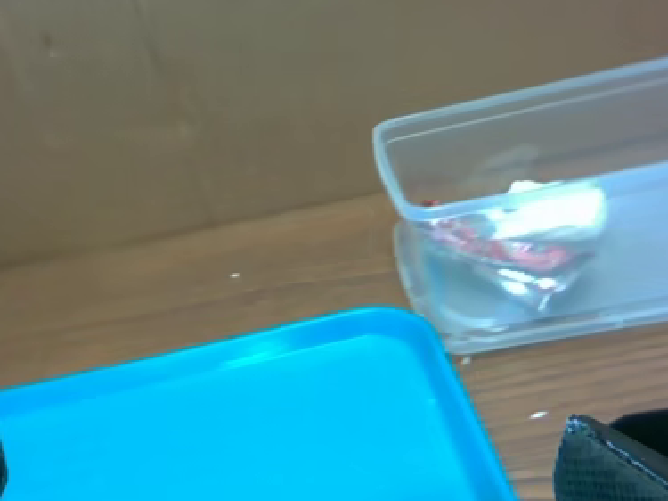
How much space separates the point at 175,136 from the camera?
23.38 inches

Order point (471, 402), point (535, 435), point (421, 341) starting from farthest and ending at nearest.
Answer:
point (421, 341), point (471, 402), point (535, 435)

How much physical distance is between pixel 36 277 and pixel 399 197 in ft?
1.54

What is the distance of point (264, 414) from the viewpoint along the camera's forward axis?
14.36 inches

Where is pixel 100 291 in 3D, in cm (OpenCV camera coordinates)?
(-23.6, 4.1, 56.5)

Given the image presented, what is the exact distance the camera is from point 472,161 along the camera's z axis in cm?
50.9

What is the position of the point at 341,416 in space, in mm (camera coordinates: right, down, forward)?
(3, 99, 351)

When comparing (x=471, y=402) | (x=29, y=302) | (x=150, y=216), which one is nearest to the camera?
(x=471, y=402)

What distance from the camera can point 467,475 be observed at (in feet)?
0.98

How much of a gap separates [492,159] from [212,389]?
0.30 meters

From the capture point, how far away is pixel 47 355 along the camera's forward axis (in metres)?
0.48

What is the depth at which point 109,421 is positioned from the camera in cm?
38.6

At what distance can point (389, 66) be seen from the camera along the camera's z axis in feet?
1.85

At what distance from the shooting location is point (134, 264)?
0.60 m

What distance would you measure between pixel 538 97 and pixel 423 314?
210 millimetres

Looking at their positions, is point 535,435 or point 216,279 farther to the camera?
point 216,279

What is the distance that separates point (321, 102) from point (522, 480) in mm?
401

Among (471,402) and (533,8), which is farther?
(533,8)

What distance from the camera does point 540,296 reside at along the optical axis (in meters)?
0.38

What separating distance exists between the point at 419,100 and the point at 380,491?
397 mm

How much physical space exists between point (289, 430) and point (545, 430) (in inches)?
5.58

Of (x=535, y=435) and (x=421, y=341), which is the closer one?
(x=535, y=435)

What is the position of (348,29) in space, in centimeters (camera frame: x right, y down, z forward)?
(1.3, -20.9, 54.5)
